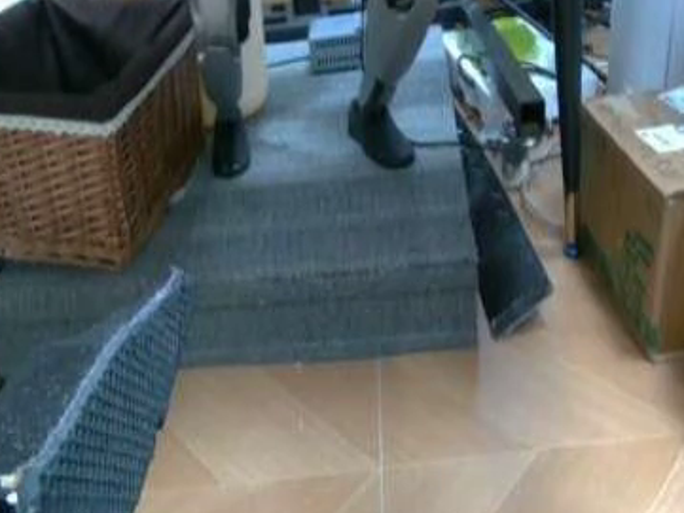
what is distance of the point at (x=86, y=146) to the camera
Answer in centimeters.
Roughly 93.2 cm from the viewpoint.
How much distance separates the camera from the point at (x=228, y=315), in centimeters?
About 95.1 cm from the camera.
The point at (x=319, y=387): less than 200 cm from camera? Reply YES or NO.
YES
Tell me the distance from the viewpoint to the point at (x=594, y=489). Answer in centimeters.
The camera is 71.4 cm from the point at (x=594, y=489).
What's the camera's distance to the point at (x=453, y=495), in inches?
Depth: 29.2 in.
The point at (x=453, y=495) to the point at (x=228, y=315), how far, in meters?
I get 0.403 m.
